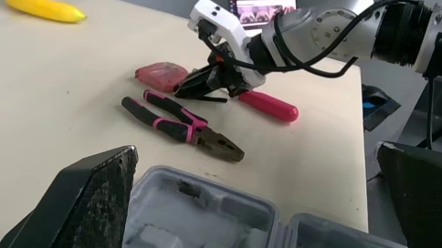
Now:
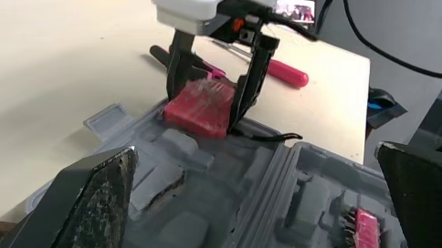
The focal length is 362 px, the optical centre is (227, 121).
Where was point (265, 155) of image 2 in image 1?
[259, 242]
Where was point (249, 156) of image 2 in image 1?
[242, 243]
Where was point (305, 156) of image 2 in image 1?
[304, 230]
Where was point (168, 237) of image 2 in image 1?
out of view
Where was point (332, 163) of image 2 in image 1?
[335, 235]
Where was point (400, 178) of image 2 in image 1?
on the gripper
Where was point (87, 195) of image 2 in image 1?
on the gripper
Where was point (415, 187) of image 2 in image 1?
on the gripper
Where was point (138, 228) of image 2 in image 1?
out of view
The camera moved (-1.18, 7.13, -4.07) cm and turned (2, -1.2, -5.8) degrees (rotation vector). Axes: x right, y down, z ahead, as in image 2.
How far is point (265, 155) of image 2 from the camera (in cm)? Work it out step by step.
Match in image 1: (259, 242)
Lens distortion: small
Without the rotation = (259, 242) rotated by (-2, 1.2, 5.8) degrees = (254, 259)
Shift in y = 259 - 155 = 104 px
Pixels from centre = 259 - 121 = 138 px
Depth = (focal length * move down - pixels from centre * move ahead) / shift = (362 * 7.13 - 138 * (-4.07)) / 104 = (2581.06 - (-561.66)) / 104 = 3142.72 / 104 = 30.2 cm
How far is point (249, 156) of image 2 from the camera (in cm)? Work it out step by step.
Match in image 1: (242, 243)
Lens distortion: small
Without the rotation = (242, 243) rotated by (-2, 1.2, 5.8) degrees = (237, 259)
Shift in y = 259 - 156 = 103 px
Pixels from centre = 259 - 121 = 138 px
Depth = (focal length * move down - pixels from centre * move ahead) / shift = (362 * 7.13 - 138 * (-4.07)) / 103 = (2581.06 - (-561.66)) / 103 = 3142.72 / 103 = 30.5 cm
